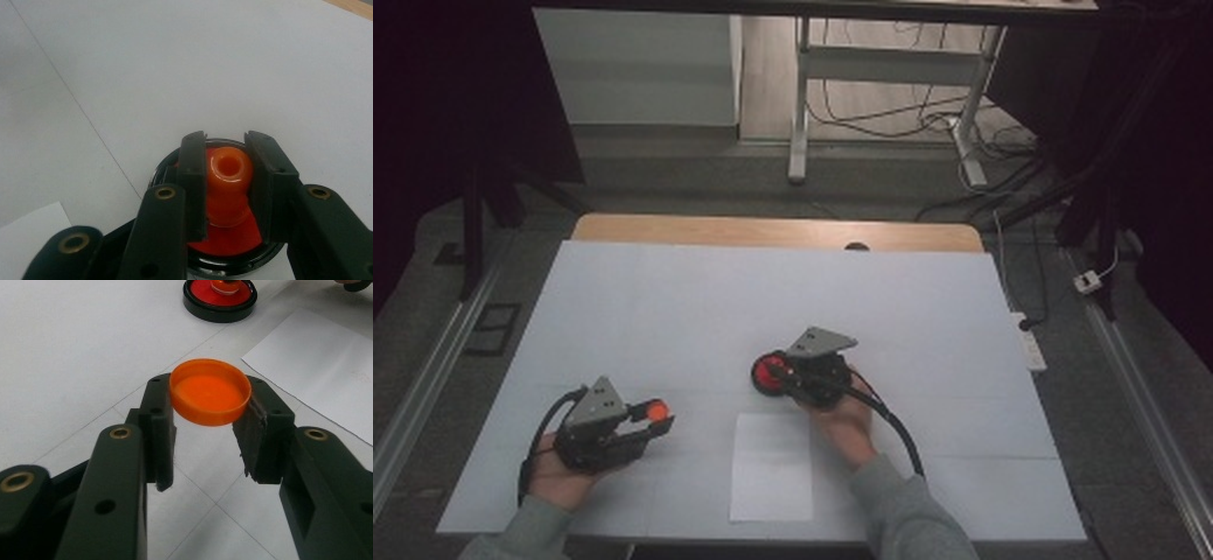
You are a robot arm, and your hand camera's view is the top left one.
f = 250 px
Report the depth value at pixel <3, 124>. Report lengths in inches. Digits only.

6.4

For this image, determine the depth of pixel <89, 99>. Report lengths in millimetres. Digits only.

178

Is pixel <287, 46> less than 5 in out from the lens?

Nope.

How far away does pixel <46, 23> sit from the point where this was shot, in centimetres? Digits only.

24.4

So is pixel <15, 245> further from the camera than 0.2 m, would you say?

Nope.

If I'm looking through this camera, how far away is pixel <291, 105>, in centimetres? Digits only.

17.3

